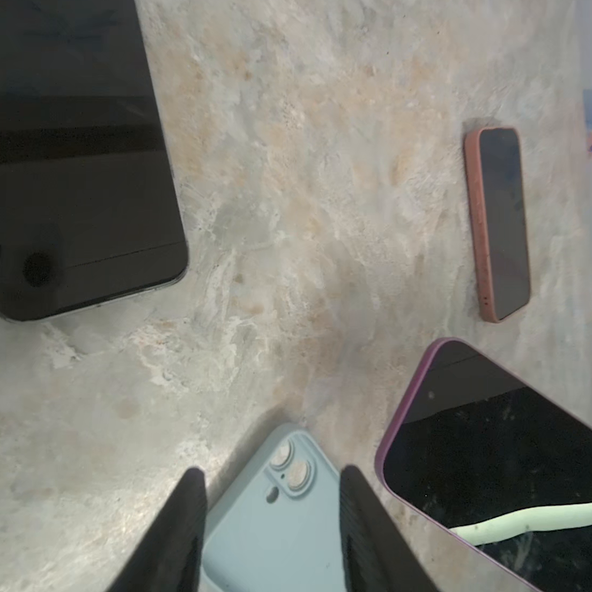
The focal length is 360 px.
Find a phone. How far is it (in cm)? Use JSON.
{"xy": [486, 459], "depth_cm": 15.7}
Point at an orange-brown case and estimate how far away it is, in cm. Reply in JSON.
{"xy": [472, 142], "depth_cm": 28.2}
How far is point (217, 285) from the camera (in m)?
0.170
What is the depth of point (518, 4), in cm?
34.2
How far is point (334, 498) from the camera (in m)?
0.211
